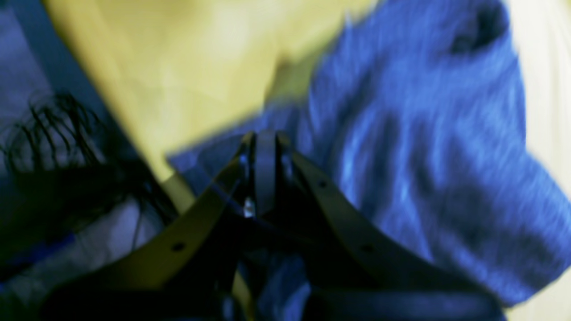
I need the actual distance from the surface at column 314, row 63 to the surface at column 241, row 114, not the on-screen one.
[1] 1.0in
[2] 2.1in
[2]
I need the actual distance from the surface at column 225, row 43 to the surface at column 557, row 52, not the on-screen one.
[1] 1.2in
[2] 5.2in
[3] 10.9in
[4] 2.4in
[3]
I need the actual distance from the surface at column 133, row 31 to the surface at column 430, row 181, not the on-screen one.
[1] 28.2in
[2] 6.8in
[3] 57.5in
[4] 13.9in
[2]
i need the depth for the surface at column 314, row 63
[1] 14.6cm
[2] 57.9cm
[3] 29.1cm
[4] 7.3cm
[1]
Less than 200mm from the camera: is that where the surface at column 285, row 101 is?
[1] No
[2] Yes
[2]
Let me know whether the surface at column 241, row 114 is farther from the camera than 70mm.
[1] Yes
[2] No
[1]
